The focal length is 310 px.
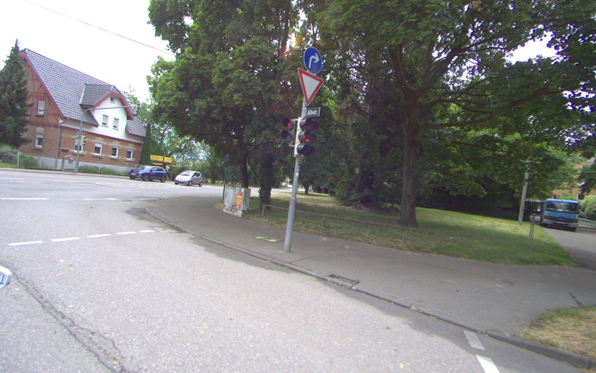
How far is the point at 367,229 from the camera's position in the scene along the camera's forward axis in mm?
11547

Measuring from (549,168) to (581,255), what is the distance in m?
4.01

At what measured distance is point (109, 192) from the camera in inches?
632

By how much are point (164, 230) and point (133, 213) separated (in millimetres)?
2905

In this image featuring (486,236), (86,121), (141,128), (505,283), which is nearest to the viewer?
(505,283)

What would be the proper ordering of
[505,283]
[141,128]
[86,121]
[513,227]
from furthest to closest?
[141,128] → [86,121] → [513,227] → [505,283]

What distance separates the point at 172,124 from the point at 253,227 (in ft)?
21.2

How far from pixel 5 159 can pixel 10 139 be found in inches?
179

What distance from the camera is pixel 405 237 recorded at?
1046cm

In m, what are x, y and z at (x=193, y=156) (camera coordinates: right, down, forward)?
(-17.98, -6.23, 51.83)

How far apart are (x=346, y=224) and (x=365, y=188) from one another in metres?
12.0

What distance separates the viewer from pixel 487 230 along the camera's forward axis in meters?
16.6

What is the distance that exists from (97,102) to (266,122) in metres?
28.5

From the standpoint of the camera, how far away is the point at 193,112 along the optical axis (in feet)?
36.7

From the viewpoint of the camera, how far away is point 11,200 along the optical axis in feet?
31.2

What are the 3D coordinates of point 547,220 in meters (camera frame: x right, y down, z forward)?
(21.07, 2.06, 25.98)

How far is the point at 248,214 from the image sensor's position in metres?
12.0

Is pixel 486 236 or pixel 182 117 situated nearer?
pixel 182 117

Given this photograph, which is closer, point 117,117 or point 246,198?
point 246,198

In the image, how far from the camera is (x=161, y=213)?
10.9 m

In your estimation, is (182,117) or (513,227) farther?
(513,227)

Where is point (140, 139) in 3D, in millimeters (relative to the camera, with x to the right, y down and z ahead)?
(-19347, -6465, 37273)

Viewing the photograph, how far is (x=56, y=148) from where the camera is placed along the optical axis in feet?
92.6
